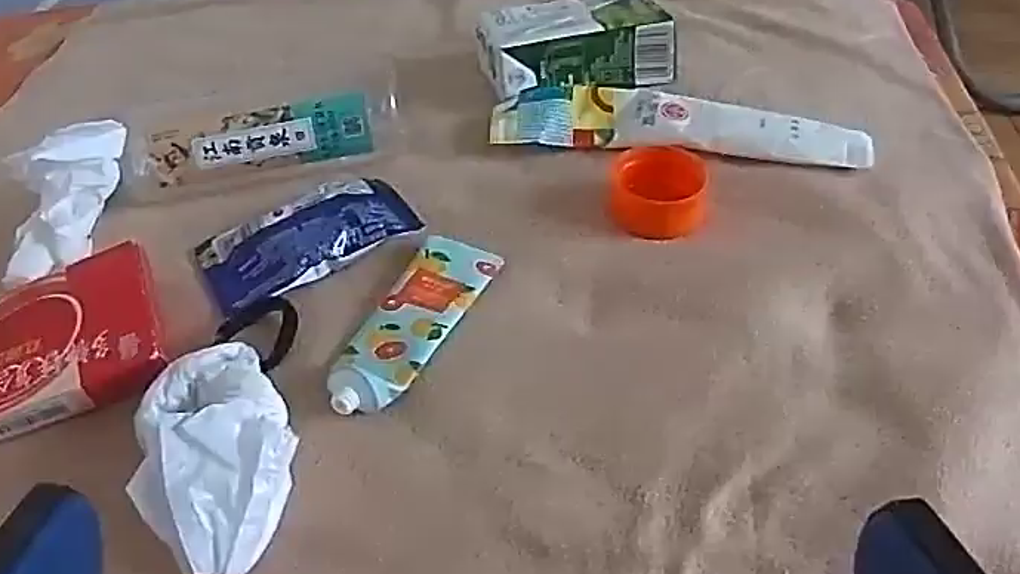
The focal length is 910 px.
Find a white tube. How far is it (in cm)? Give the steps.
Position in the image: (761, 129)
Edges: (612, 117), (872, 143)
Apparent size = √((872 - 612)² + (143 - 117)²) = 261 px
Real size ≈ 13.9 cm
Distance = focal length · real size / apparent size = 910 · 13.9 / 261 = 48.5 cm
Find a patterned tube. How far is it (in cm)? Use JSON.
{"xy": [421, 326], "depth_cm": 37.4}
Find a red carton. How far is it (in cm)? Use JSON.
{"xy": [21, 355], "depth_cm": 36.4}
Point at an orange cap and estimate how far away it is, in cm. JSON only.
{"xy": [661, 193], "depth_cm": 43.9}
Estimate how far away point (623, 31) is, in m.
0.50
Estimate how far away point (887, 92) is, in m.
0.50
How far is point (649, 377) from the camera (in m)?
0.35
